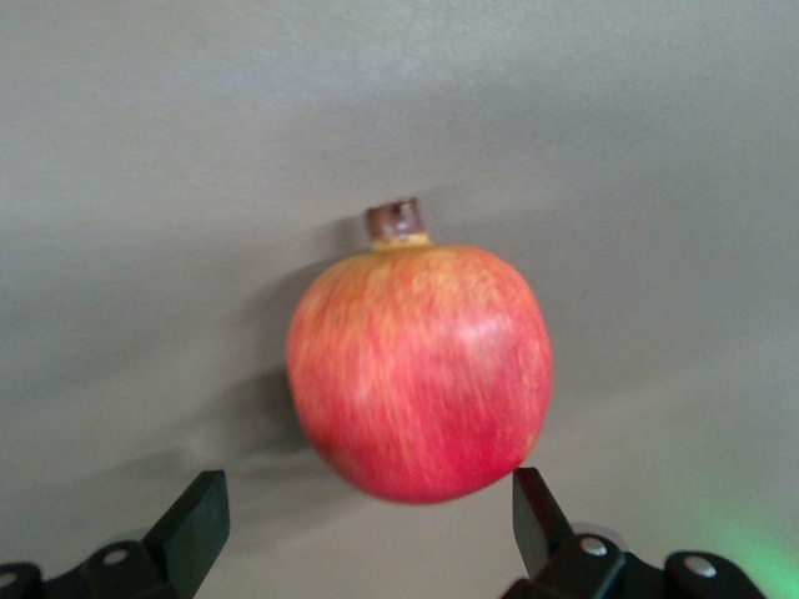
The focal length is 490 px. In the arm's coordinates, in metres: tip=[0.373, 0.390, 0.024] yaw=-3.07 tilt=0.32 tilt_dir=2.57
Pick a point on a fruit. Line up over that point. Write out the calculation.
Fruit: pixel (420, 356)
Spot straight below the gripper: (354, 428)
Offset right in the image ≈ 0.008 m
Offset up in the image ≈ 0.057 m
Image right, in the arm's axes = (cos(yaw), sin(yaw)) = (cos(-3.07), sin(-3.07)) = (-0.997, -0.072)
Image up, in the arm's axes = (-sin(yaw), cos(yaw)) = (0.072, -0.997)
Move = offset right · image right + offset up · image up = 0.008 · (-0.997, -0.072) + 0.057 · (0.072, -0.997) = (-0.004, -0.057) m
New position = tip + move = (0.373, 0.390) + (-0.004, -0.057) = (0.369, 0.333) m
Length of the move = √((-0.004)² + (-0.057)²) = 0.057 m
Lined up already (within 0.02 m)? 0.057 ≥ 0.02, so no
